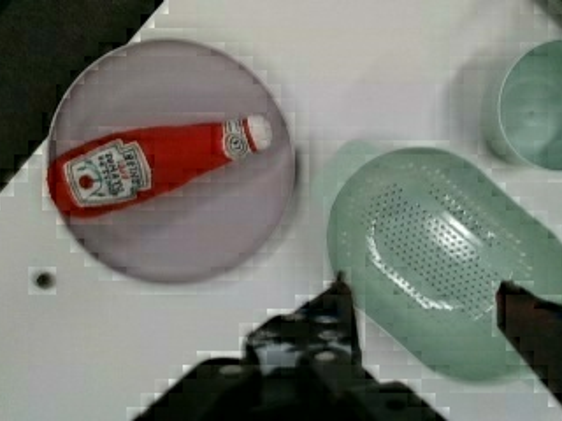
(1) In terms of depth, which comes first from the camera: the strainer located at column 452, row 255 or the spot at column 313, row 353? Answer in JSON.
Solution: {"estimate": "spot at column 313, row 353"}
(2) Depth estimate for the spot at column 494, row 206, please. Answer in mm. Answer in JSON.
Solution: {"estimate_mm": 527}
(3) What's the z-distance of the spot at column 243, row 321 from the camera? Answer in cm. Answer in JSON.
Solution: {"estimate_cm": 58}
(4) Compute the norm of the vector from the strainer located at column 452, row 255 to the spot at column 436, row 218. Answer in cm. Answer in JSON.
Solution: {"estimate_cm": 4}
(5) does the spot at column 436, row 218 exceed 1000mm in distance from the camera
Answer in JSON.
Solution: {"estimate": false}
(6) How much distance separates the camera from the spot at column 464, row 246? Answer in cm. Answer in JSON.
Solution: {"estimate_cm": 54}
